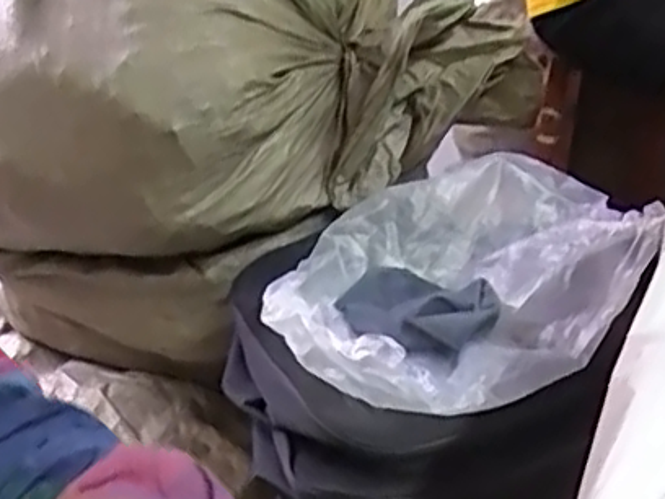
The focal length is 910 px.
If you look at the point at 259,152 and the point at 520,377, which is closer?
the point at 520,377

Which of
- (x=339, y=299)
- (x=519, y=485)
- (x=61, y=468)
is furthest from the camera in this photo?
(x=339, y=299)

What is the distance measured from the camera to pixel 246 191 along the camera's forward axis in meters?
1.164

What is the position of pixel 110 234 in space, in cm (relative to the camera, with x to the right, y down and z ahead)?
(-28.9, -2.0, 117.4)

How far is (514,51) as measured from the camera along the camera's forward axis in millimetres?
1198

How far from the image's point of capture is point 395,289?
1057 mm

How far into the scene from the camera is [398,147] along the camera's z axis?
1252mm

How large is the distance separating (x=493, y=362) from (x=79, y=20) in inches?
25.84

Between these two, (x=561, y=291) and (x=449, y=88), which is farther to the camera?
(x=449, y=88)

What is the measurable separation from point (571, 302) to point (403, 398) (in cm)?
24.7

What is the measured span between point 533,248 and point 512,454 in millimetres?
267

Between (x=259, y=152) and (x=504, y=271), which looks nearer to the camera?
(x=504, y=271)

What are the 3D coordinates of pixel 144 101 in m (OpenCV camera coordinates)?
(-0.222, -0.174, 1.064)

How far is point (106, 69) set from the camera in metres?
1.067

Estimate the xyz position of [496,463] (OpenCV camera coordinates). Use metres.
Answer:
(0.148, 0.194, 0.820)

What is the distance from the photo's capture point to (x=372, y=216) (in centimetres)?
109.1

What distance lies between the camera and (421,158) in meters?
1.257

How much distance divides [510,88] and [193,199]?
1.599 feet

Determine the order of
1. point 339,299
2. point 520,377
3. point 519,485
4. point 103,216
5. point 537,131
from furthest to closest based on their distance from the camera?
point 537,131
point 103,216
point 339,299
point 520,377
point 519,485

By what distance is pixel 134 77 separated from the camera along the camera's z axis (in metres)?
1.067

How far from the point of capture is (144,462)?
29.9cm

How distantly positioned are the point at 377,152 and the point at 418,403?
49.6 centimetres

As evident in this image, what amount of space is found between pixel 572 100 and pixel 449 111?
1.510ft
